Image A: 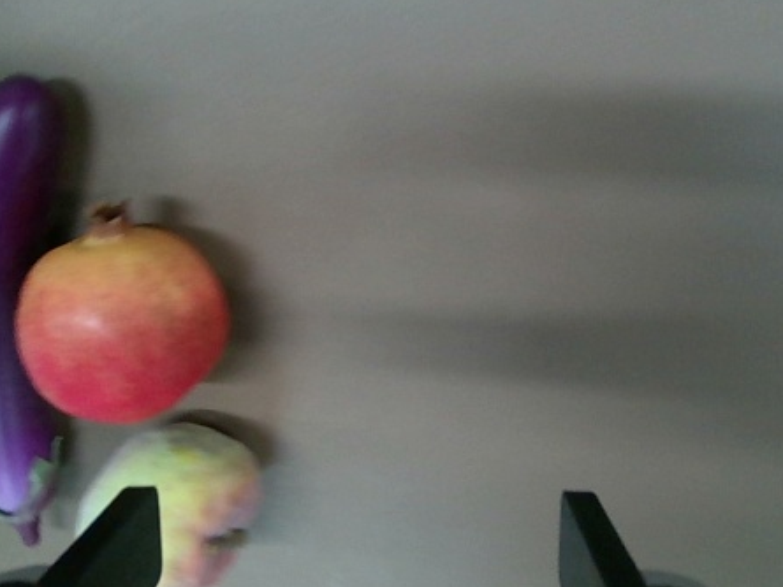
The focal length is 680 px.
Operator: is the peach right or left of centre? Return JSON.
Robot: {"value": "left"}
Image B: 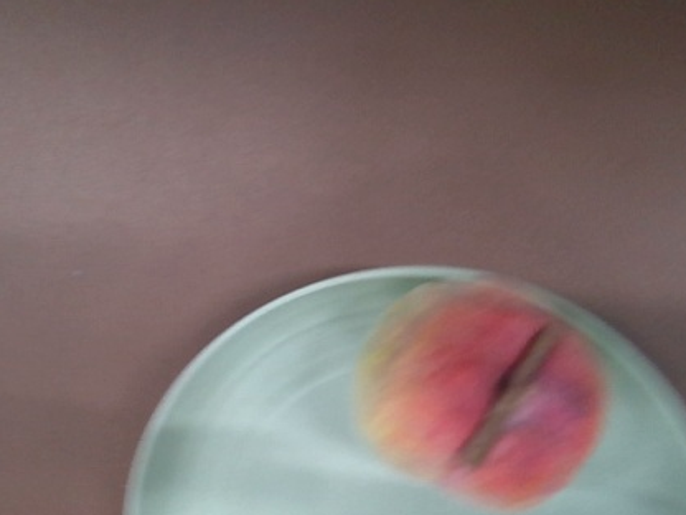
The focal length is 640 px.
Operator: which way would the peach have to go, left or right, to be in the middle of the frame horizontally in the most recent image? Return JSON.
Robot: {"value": "left"}
